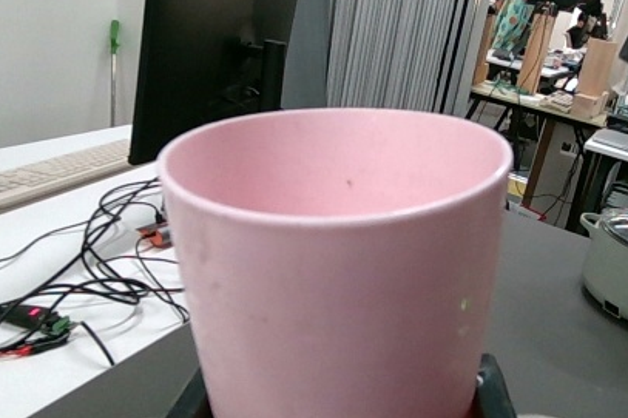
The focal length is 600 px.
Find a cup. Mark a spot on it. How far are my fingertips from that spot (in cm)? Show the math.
Where the fingertips would meet: pixel (351, 409), depth ≈ 16.4 cm
Cup: pixel (330, 301), depth ≈ 9.1 cm
Forward = object depth − fingertip depth = 9.1 − 16.4 = -7.3 cm
Right of the fingertips ≈ 0.1 cm
Down from the fingertips ≈ -4.4 cm
Distance = √(forward² + right² + down²) = √((-7.3)² + 0.1² + (-4.4)²) = 8.5 cm
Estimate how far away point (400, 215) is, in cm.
8.9
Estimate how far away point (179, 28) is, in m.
0.879
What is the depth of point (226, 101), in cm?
107.3
